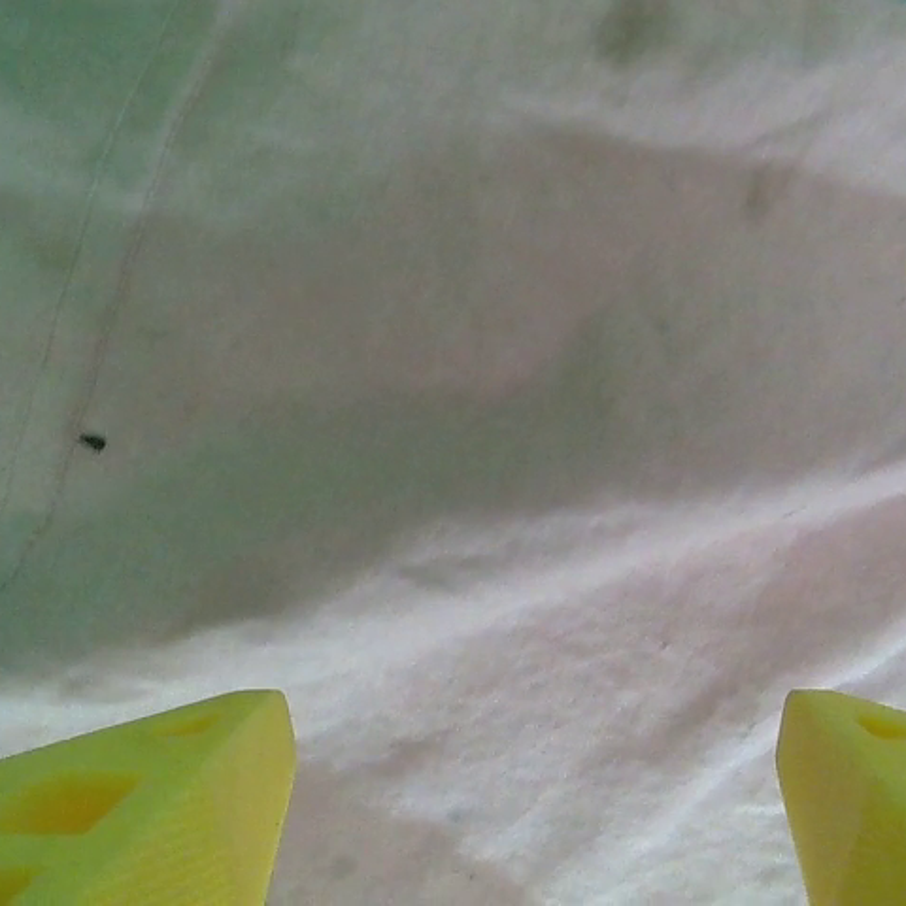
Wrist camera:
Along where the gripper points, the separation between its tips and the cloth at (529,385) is 0.048 meters.
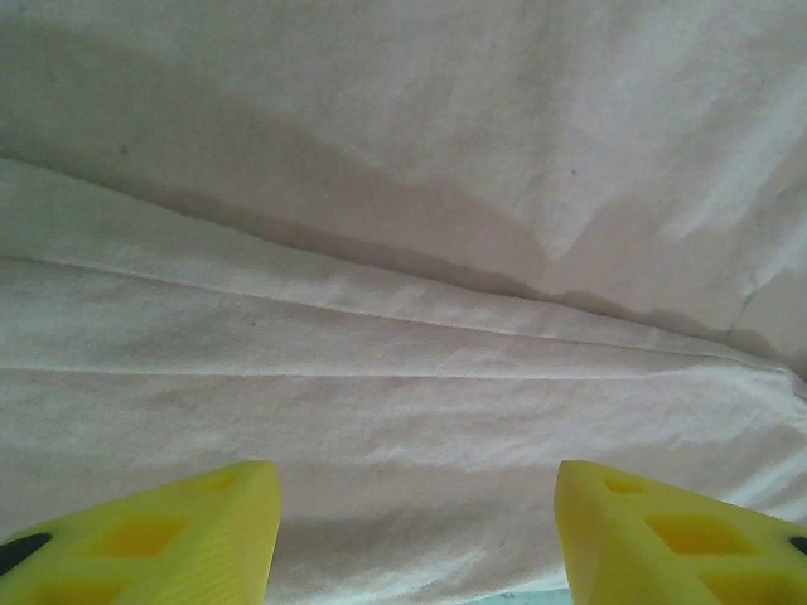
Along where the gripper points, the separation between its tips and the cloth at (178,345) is 0.035 meters.
